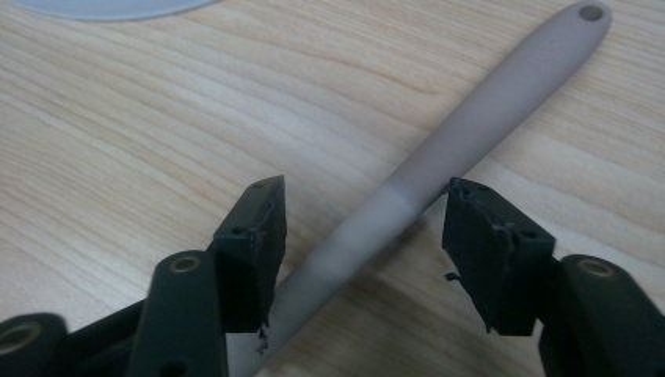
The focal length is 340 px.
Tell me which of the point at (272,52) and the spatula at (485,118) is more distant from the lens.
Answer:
The point at (272,52).
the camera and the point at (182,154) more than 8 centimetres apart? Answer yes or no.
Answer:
Yes.
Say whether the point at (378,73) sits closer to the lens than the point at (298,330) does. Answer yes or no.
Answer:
No.
